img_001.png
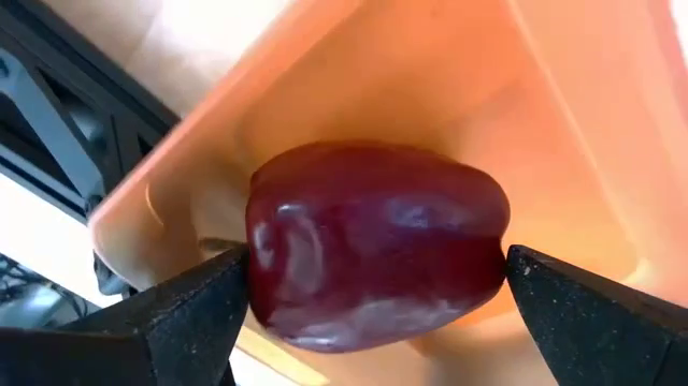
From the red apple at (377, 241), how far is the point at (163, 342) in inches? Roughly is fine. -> About 2 in
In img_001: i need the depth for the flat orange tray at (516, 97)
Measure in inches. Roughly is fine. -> About 5 in
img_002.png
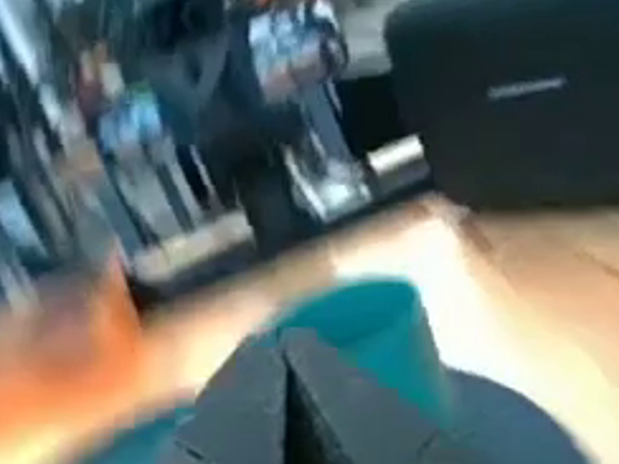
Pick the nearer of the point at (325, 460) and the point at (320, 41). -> The point at (325, 460)
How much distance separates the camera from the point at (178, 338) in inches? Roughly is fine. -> About 27 in
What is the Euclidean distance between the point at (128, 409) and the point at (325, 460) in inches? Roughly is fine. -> About 22 in
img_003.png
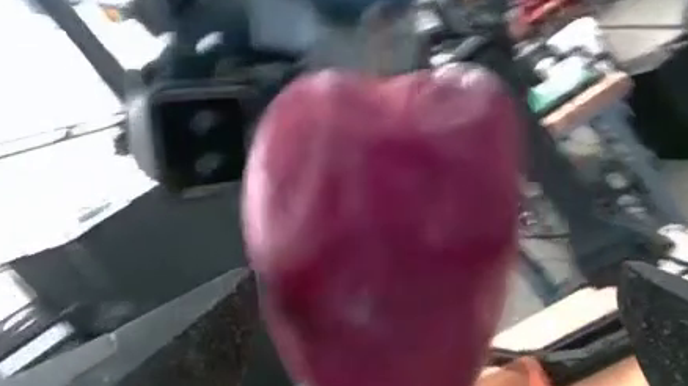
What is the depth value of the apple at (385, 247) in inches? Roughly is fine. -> About 3 in
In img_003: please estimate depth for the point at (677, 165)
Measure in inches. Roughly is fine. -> About 102 in
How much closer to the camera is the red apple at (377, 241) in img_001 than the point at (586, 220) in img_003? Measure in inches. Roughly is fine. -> 18 in
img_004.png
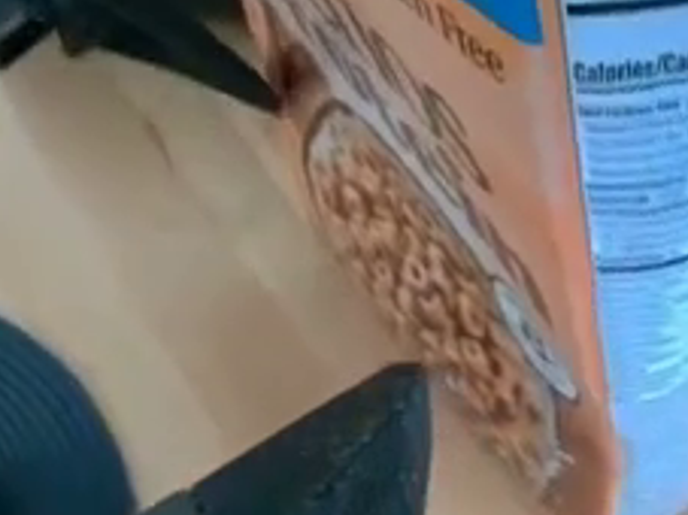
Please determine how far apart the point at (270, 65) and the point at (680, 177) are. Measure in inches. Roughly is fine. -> About 9 in
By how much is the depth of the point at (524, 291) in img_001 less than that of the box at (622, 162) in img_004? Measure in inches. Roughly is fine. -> 2 in
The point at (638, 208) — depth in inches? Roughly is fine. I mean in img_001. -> About 6 in
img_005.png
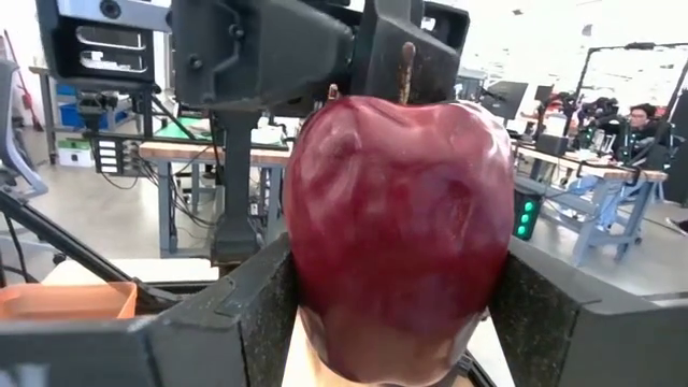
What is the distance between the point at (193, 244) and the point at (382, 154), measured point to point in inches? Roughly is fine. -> About 97 in
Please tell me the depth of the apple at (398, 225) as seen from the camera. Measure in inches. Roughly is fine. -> About 3 in
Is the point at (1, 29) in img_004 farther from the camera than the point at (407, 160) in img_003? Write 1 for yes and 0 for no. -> 1
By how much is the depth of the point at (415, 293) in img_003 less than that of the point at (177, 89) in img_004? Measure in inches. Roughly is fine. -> 18 in
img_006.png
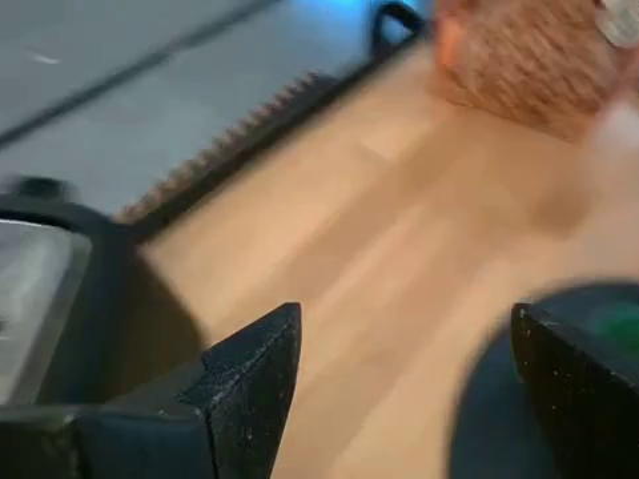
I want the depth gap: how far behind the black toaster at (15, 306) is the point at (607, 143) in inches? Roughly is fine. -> About 12 in
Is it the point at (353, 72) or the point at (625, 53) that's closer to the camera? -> The point at (625, 53)
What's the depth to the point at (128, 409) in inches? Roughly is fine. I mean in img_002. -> About 24 in
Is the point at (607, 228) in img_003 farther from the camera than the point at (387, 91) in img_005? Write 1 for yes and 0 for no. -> 1
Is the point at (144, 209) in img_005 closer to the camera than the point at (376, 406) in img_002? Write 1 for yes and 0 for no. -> 0
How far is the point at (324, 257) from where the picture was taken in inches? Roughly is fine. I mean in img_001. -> About 4 in
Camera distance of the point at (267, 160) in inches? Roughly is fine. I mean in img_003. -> About 4 in
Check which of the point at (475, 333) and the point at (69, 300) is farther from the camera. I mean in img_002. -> The point at (69, 300)
